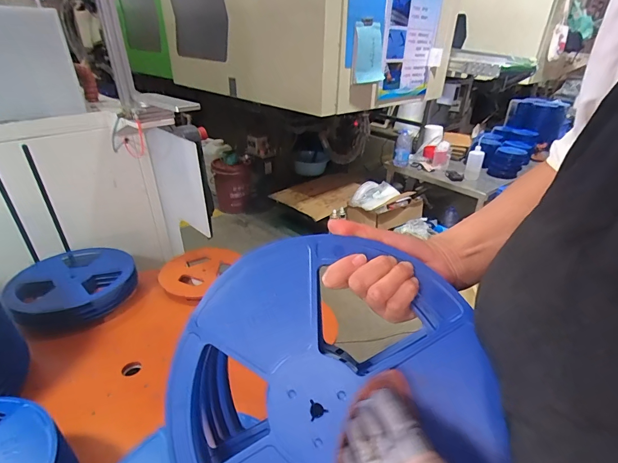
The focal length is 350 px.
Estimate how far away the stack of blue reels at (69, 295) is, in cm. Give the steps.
Opposite edges: (6, 309), (136, 266)
Real size ≈ 39.0 cm
Size in pixels = √((136 − 6)² + (309 − 266)²) = 137 px
Distance from the camera = focal length × real size ÷ size in pixels = 350 × 39.0 ÷ 137 = 99.6 cm
